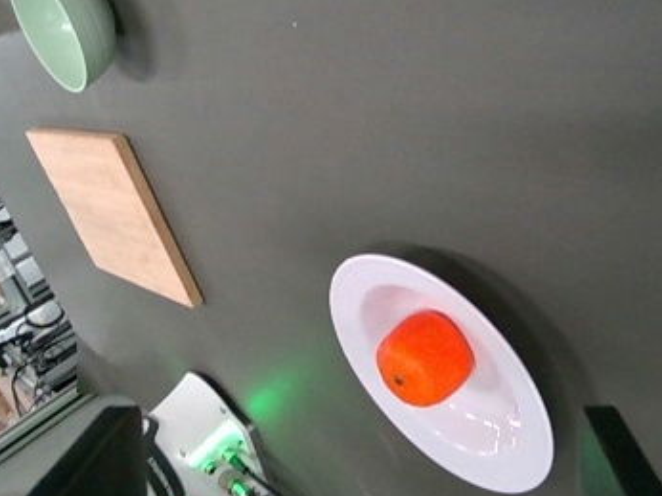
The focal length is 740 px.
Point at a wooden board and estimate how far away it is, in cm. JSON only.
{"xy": [94, 171], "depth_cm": 95.9}
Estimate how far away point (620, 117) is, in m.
0.379
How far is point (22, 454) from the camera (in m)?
1.512
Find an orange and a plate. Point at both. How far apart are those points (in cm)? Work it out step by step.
Orange: at (425, 359), depth ≈ 53.6 cm
Plate: at (490, 433), depth ≈ 57.8 cm
Difference across the image ≈ 8.7 cm
Depth difference = 57.8 − 53.6 = 4.2 cm
Distance = √(difference across the image² + depth difference²) = √(8.7² + 4.2²) = 9.7 cm
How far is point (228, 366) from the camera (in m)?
1.013
